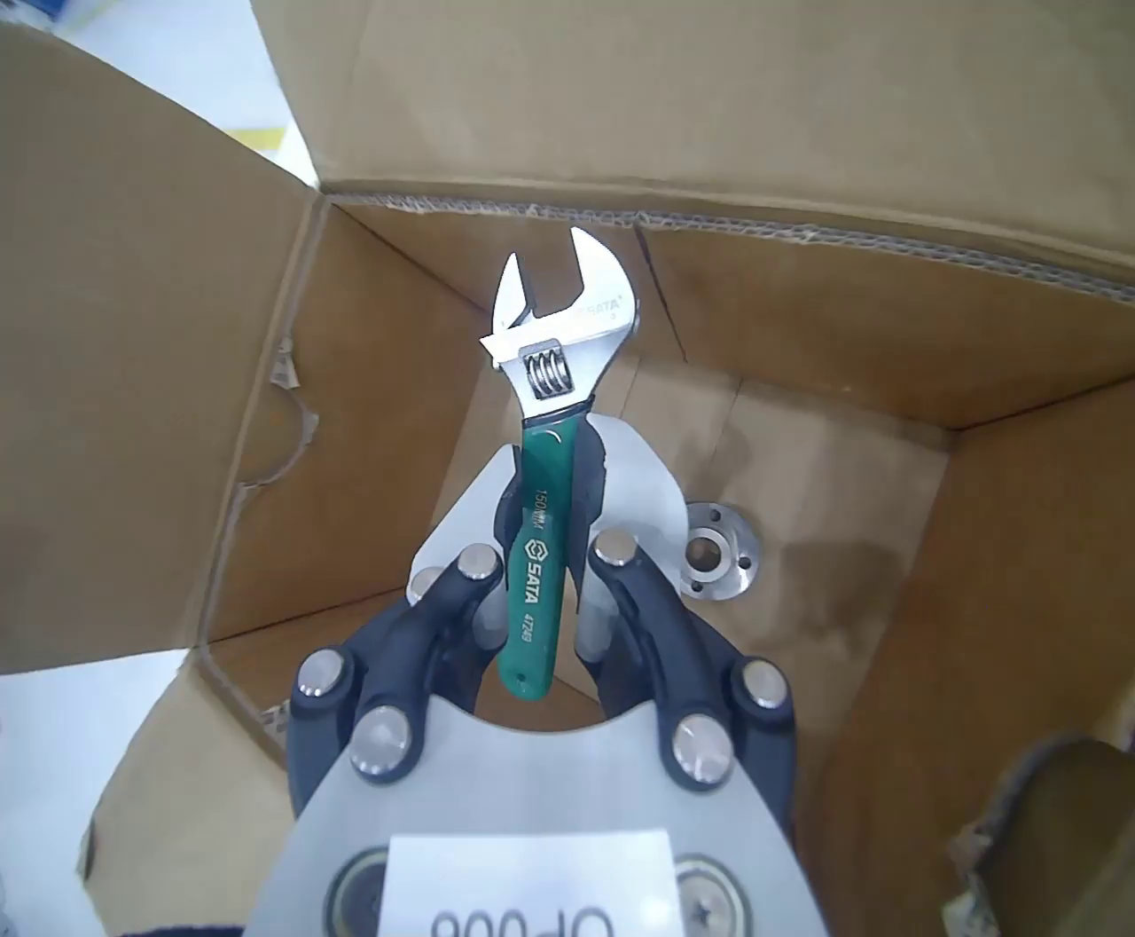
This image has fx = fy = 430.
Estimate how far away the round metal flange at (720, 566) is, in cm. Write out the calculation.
Actual size ≈ 5.4 cm
Opposite edges: (718, 600), (725, 505)
Size in the image = √((725 - 718)² + (600 - 505)²) = 95 px
Distance = focal length × actual size / size in the image = 430 × 5.4 / 95 = 24.4 cm
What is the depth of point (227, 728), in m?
0.17
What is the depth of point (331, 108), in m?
0.15
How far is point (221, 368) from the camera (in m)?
0.18
